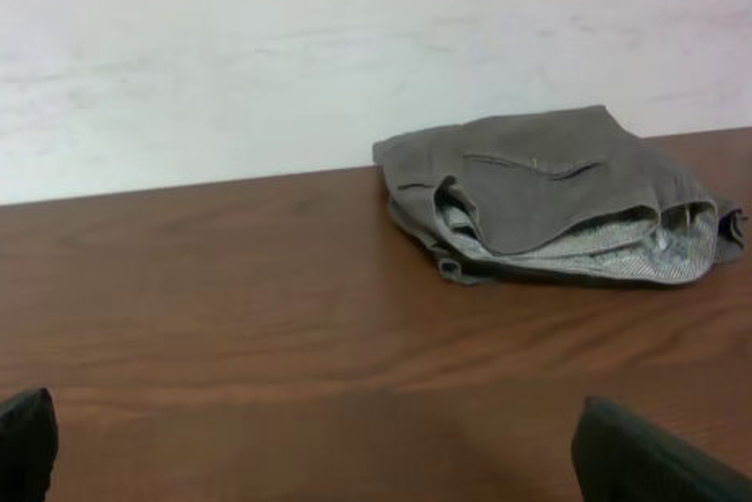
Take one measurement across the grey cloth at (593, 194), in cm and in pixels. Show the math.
Real size ≈ 23.8 cm
Endpoints: (390, 193), (713, 195)
Apparent size = sqrt((713 - 390)^2 + (195 - 193)^2) = 323 px
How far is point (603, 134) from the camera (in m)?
0.498
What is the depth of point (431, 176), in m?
0.436
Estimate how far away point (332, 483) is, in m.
0.270
